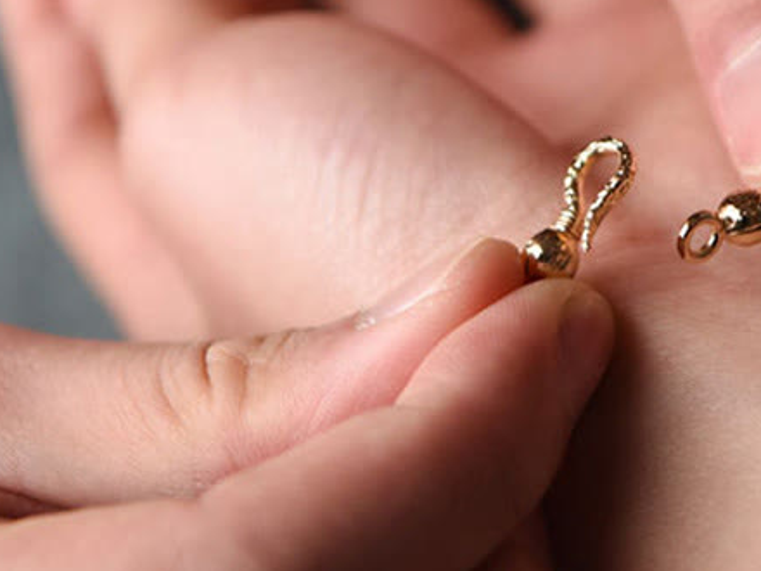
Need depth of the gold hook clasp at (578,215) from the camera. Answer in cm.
Roughly 22.2 centimetres
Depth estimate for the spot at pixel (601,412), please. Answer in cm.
Roughly 21.4 centimetres
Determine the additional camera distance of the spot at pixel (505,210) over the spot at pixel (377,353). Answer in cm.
Roughly 3.7 centimetres
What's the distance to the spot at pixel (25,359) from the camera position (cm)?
Roughly 20.5 centimetres
